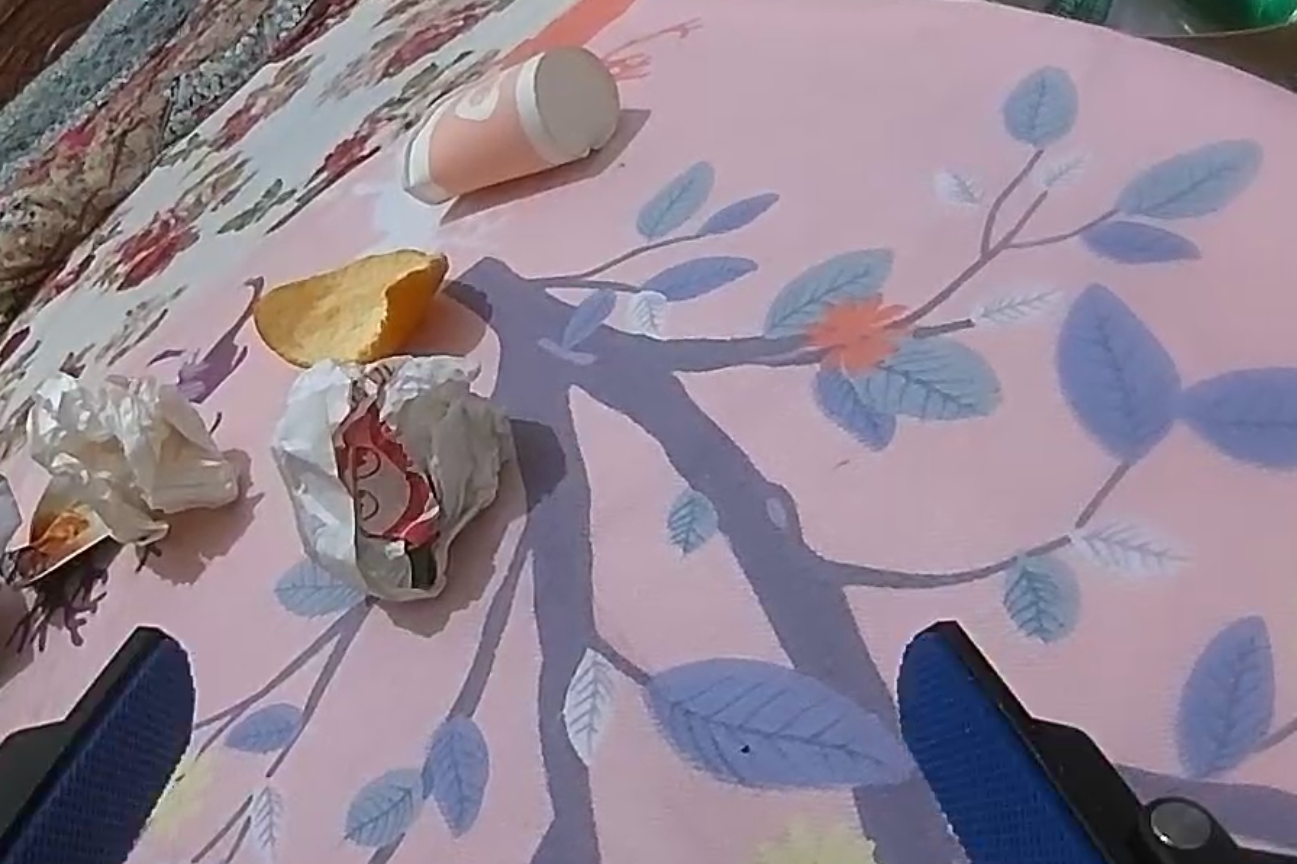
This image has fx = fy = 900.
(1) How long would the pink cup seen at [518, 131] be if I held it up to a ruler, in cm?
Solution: roughly 10.5 cm
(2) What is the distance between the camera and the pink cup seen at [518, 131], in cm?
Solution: roughly 36.4 cm
